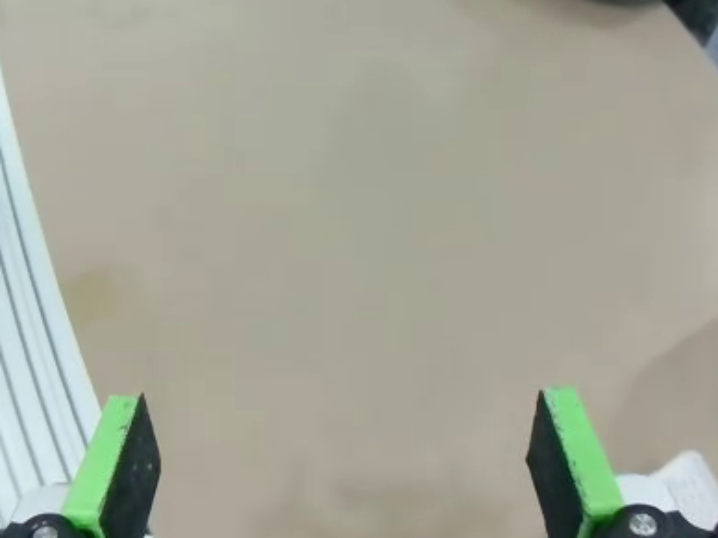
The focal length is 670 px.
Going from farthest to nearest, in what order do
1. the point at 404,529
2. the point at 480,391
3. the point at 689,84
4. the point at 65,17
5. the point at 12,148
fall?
the point at 12,148
the point at 65,17
the point at 689,84
the point at 480,391
the point at 404,529

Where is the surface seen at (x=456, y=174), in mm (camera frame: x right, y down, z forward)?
(75, -72, 510)

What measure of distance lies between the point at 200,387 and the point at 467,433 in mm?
187

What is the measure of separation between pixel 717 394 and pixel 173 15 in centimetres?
56.0

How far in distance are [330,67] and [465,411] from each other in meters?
0.299

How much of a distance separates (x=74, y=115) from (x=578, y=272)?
435mm

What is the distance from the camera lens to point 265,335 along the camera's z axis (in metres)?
0.473

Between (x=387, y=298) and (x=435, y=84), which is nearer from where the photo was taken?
(x=387, y=298)

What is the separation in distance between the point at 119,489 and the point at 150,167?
44.5 cm

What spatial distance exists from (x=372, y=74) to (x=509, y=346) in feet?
0.816

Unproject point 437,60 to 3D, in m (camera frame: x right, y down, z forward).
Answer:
(0.067, -0.175, 0.545)

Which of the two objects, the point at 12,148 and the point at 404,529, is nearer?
the point at 404,529

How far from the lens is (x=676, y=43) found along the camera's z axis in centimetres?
54.7

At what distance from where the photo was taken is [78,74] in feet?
1.815

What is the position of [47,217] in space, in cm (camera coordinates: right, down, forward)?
(-25.4, -3.9, 50.8)

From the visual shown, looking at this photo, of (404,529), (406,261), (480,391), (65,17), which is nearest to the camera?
(404,529)

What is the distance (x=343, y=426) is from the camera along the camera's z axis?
0.451 m

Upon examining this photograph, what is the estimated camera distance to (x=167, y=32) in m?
0.565

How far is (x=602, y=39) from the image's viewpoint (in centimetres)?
55.0

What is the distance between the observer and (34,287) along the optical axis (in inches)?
25.23

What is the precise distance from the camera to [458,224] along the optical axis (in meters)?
0.497

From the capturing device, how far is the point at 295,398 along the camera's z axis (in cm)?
45.8

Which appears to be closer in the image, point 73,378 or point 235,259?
point 235,259
